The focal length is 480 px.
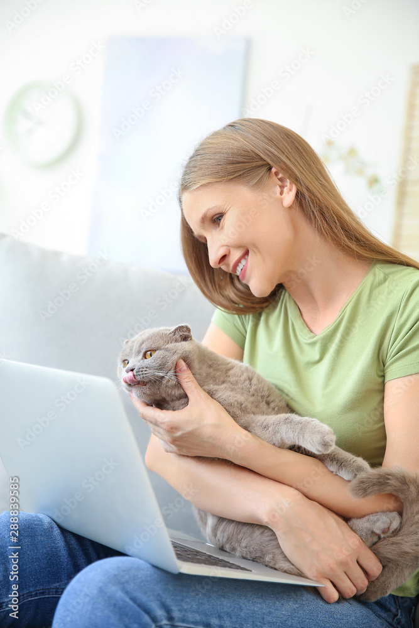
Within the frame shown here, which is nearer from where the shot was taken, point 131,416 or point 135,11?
point 131,416

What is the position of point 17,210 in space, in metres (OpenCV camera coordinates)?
(-1.10, -0.60, 2.74)

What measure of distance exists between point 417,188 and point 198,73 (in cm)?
125

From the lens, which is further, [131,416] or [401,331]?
[131,416]

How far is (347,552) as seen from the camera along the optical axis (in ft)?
2.88

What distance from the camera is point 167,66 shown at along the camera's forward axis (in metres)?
2.52

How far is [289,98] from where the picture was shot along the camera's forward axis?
7.98 ft

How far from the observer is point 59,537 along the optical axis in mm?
1002

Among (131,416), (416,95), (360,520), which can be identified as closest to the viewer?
(360,520)

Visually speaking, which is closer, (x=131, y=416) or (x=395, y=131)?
(x=131, y=416)

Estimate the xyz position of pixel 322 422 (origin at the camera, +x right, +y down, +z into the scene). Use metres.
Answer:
(0.26, 0.25, 1.09)

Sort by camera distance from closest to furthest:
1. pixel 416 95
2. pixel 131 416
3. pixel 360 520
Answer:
pixel 360 520, pixel 131 416, pixel 416 95

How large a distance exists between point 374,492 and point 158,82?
2332mm

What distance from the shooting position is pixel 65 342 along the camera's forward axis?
1405mm

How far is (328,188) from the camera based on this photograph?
1.21 metres

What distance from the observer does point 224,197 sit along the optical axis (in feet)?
3.69

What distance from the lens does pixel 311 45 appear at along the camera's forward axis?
2.39 metres

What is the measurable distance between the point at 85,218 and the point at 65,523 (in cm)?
197

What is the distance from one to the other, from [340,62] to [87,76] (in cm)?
135

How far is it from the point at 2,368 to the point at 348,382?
0.71 meters

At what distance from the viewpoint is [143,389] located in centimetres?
104

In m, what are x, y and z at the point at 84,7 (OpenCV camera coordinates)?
(-0.69, -1.69, 2.63)

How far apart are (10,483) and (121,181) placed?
6.38 feet
